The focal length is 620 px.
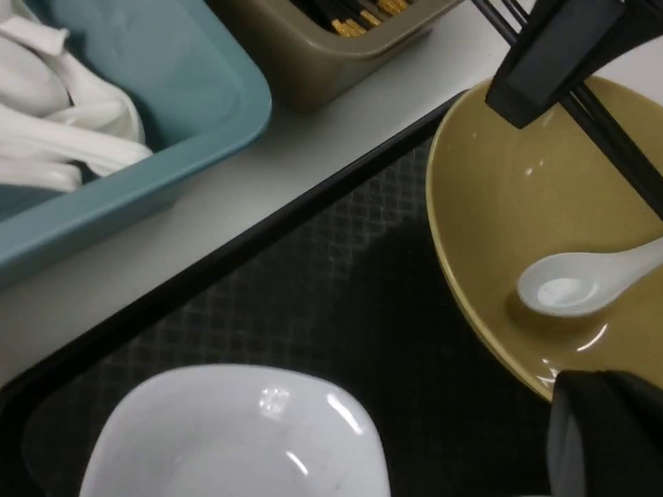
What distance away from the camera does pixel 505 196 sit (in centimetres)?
37.6

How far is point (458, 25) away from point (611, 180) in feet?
0.657

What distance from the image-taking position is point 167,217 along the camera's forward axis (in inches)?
13.70

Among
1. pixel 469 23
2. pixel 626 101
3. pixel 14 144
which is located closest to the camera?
pixel 14 144

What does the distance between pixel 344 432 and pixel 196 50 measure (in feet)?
0.633

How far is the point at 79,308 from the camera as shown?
1.020ft

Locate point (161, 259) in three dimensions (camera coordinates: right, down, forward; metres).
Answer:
(-0.089, 0.006, 0.334)

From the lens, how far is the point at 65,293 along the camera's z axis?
31.3 centimetres

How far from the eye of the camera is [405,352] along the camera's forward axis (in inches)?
13.38

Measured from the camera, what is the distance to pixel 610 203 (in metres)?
0.389

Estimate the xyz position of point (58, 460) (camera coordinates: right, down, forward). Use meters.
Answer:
(-0.116, 0.091, 0.273)

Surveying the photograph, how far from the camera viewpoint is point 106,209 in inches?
9.54

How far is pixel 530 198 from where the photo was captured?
38.6 centimetres

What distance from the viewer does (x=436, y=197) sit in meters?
0.300

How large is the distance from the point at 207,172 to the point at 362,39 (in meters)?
0.117

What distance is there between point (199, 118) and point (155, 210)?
0.056 metres

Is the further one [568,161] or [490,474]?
[568,161]

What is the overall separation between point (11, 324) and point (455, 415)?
22.2 centimetres

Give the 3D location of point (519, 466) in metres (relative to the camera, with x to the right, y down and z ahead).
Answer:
(0.098, 0.115, 0.322)

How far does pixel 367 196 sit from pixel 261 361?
0.420 ft

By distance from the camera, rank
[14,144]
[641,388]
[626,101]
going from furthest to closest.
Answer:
[626,101] > [14,144] > [641,388]

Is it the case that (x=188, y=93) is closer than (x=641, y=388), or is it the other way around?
(x=641, y=388)
